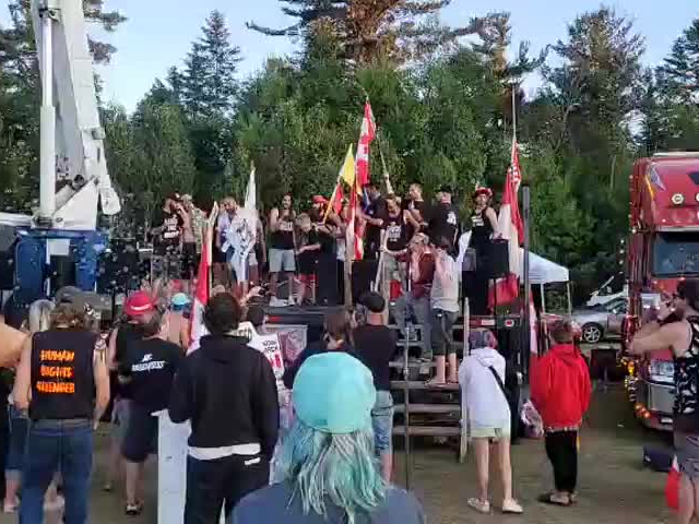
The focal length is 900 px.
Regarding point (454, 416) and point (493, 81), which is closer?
point (454, 416)

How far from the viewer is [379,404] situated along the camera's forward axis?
826 centimetres

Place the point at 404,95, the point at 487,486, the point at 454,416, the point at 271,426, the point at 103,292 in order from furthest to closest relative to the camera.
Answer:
1. the point at 404,95
2. the point at 103,292
3. the point at 454,416
4. the point at 487,486
5. the point at 271,426

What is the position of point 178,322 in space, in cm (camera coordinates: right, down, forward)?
(-168, 60, 891)

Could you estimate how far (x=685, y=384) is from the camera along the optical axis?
21.3 feet

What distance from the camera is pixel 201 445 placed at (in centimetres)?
546

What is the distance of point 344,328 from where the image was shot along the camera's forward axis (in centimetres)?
756

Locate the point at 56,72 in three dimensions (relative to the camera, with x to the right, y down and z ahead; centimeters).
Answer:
(-532, -344, 1643)

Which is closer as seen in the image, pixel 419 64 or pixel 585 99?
pixel 419 64

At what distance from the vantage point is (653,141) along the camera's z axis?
50353 mm

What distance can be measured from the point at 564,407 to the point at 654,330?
2.43 meters

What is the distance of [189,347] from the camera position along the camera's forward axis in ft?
27.1

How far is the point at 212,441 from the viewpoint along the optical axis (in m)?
5.43

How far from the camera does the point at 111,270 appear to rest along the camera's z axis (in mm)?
14525

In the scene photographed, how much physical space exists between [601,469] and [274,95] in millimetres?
26986

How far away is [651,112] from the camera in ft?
174

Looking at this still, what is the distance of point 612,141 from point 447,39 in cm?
1033

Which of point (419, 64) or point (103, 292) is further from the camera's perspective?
point (419, 64)

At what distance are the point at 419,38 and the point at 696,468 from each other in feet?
121

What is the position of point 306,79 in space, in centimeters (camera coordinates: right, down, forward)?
(-175, -741, 3651)

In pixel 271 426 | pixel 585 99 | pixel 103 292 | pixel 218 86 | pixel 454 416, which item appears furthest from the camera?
pixel 218 86

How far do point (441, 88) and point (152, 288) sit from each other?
21204 mm

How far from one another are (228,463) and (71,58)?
1259 centimetres
